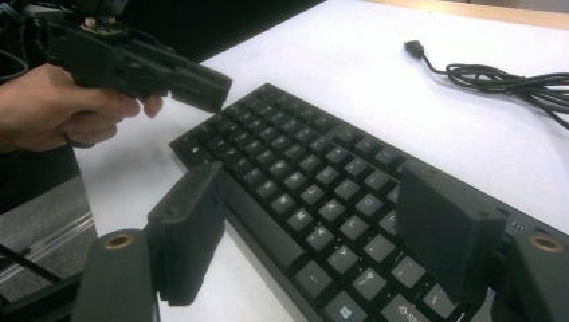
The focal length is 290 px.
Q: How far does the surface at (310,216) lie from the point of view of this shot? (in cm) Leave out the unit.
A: 18.9
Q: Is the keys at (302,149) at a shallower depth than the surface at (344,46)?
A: Yes
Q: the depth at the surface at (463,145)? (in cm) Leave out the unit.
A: 23.3
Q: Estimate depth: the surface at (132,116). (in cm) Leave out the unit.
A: 24.8
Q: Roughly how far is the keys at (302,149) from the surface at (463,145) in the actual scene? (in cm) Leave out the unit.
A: 13.0
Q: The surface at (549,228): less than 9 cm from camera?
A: No
